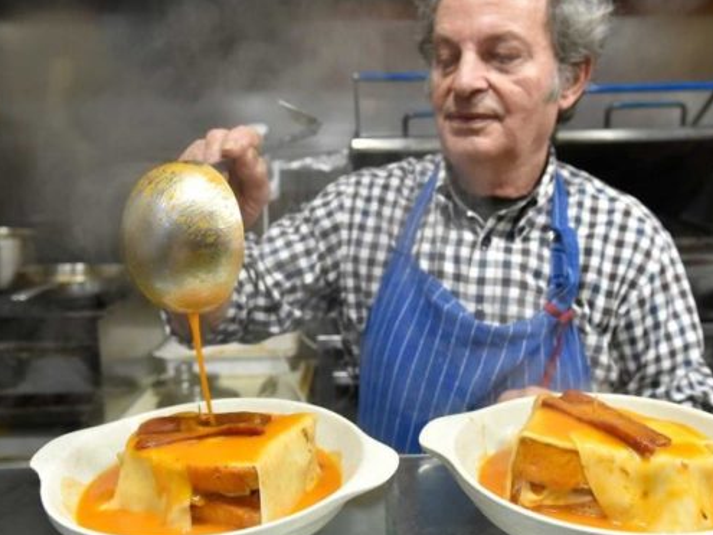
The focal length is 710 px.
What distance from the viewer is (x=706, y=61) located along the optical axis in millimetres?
3513

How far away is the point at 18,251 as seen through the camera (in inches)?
109

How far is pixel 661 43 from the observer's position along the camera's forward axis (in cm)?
348

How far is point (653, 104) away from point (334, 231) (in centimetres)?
174

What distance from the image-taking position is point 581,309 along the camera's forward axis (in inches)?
61.9

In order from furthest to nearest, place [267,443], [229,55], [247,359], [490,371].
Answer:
[229,55]
[247,359]
[490,371]
[267,443]

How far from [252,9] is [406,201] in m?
1.26

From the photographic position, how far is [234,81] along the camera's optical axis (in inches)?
126

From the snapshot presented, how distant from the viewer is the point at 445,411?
1.54m

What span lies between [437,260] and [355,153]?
3.20 feet

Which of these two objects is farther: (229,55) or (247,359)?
(229,55)

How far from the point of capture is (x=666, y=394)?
4.95ft

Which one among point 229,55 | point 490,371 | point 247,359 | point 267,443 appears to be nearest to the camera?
point 267,443

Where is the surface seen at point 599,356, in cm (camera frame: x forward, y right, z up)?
(160, 56, -20)

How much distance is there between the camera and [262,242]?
1.74 meters

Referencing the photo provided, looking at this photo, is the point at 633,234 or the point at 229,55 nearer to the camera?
the point at 633,234

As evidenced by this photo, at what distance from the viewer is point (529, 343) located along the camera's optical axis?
4.89ft

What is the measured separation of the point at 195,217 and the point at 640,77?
3227mm

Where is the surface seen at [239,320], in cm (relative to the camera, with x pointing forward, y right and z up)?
(167, -27, -12)

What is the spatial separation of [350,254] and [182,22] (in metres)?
1.70

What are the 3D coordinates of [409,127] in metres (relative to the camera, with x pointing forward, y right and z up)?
(3.49, 0.26, 0.69)

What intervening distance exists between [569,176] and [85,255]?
7.27 ft
